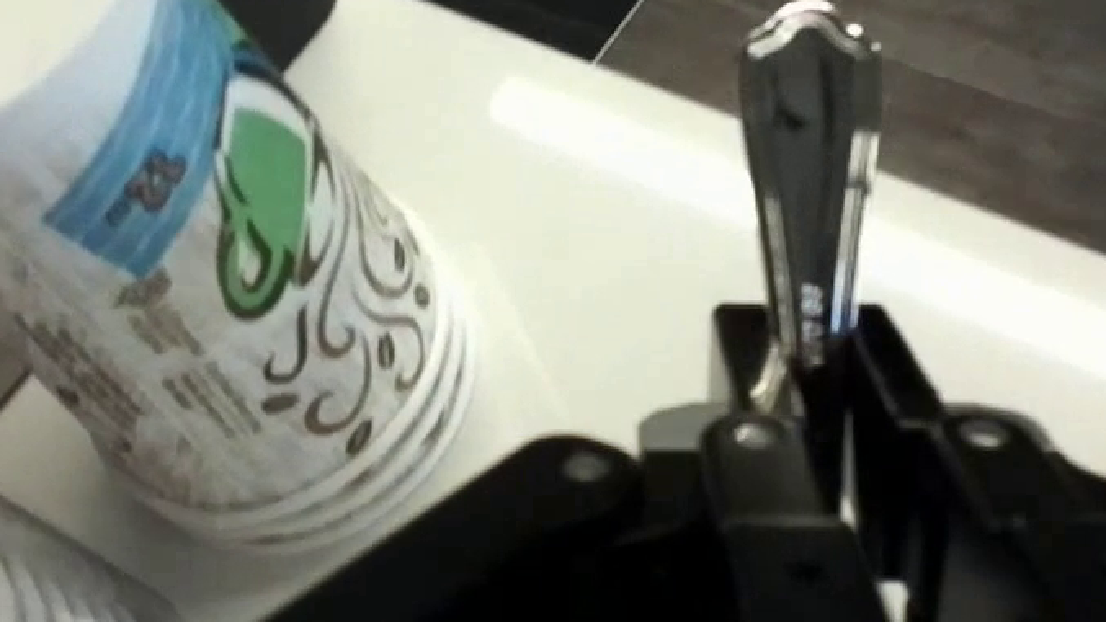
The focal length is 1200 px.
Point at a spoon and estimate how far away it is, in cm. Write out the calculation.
Pixel: (812, 131)
Opposite edges: (753, 187), (869, 187)
Size in the image = 869 - 753 = 116 px
Actual size: about 1.6 cm
Distance = focal length * actual size / size in the image = 1200 * 1.6 / 116 = 16.6 cm
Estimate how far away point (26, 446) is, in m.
0.30
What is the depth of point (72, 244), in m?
0.19
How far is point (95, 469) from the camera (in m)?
0.29
